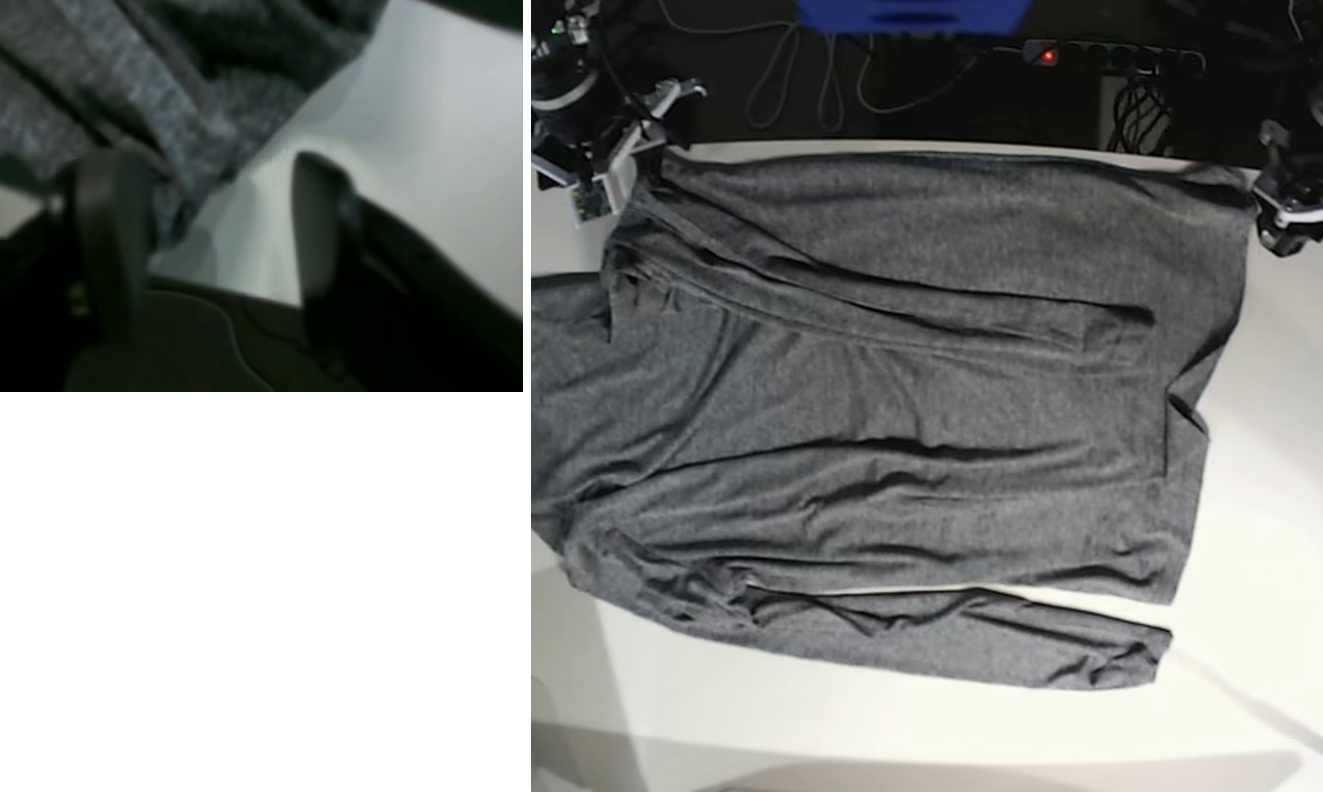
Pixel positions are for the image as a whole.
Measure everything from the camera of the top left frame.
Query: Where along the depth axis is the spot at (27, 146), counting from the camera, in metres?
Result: Maybe 0.113 m.
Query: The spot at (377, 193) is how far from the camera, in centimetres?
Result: Maybe 15.5 cm.
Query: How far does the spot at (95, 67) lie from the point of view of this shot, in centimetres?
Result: The camera is 11.0 cm from the spot at (95, 67).
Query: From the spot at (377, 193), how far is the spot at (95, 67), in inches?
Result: Roughly 3.7 in in a straight line.
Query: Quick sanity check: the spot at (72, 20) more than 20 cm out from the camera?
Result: no
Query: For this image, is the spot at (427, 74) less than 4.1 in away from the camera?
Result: no
